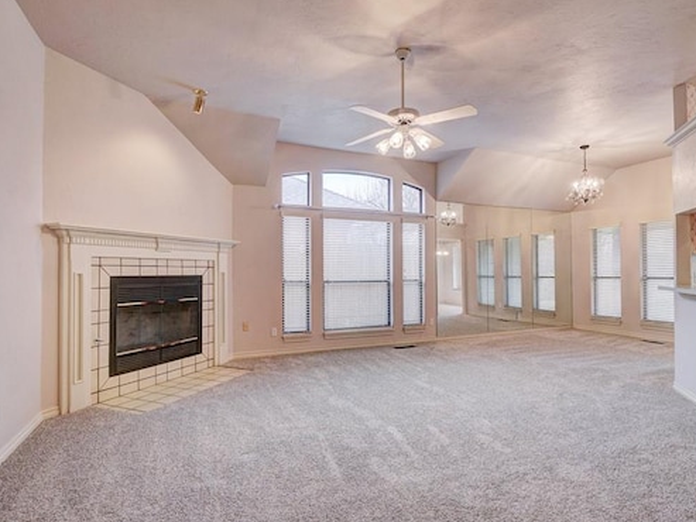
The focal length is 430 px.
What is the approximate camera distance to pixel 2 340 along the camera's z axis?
272 cm

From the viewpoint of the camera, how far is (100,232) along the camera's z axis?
3741 mm

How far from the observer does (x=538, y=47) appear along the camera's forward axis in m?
3.43

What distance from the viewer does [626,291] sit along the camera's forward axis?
288 inches

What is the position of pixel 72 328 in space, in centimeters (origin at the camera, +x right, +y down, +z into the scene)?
(-226, 55, 357)

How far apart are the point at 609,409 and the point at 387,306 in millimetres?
3583

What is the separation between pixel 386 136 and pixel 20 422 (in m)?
4.65

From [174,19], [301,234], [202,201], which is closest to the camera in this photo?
[174,19]

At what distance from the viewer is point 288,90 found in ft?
14.0

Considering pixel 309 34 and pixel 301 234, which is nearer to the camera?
pixel 309 34

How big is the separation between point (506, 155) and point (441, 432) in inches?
196

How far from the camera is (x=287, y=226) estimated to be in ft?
20.0

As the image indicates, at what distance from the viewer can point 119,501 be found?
218 cm

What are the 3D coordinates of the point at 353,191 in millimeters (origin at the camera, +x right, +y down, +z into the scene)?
(90, -1058, 6555)

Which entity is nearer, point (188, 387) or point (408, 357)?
point (188, 387)

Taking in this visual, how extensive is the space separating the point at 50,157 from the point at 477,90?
381 centimetres

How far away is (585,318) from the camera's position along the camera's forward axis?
7993 millimetres

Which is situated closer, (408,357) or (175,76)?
(175,76)

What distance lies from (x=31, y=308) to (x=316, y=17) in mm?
2920

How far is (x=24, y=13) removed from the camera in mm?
2997

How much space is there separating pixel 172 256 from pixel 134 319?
30.5 inches

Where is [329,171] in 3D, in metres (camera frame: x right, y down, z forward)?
(-0.26, -1.31, 6.36)

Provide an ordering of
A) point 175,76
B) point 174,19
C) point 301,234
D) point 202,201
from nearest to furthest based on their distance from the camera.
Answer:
point 174,19 → point 175,76 → point 202,201 → point 301,234
